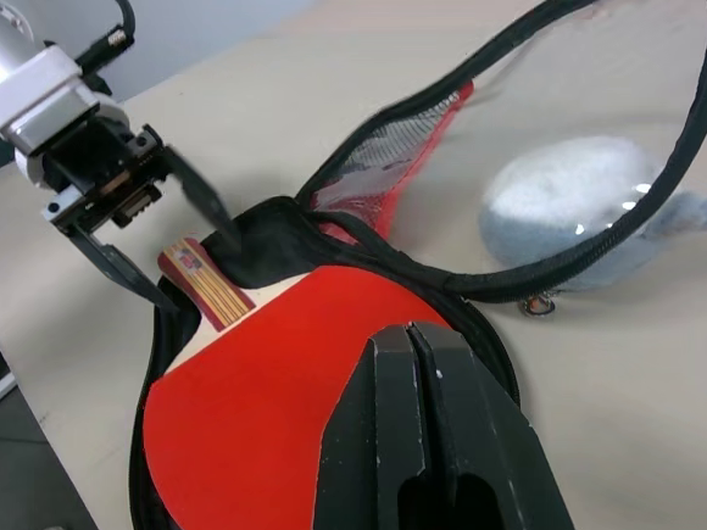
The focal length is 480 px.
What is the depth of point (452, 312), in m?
0.22
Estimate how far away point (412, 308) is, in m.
0.22
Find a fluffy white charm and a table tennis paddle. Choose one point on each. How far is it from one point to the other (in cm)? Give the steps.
Fluffy white charm: at (566, 191), depth ≈ 18.7 cm
Table tennis paddle: at (238, 413), depth ≈ 20.6 cm
Offset in the image plane ≈ 16.1 cm
Depth offset = 20.6 - 18.7 = 1.9 cm
Distance = √(offset in the image plane² + depth offset²) = √(16.1² + 1.9²) = 16.2 cm
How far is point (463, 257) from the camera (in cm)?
26.4
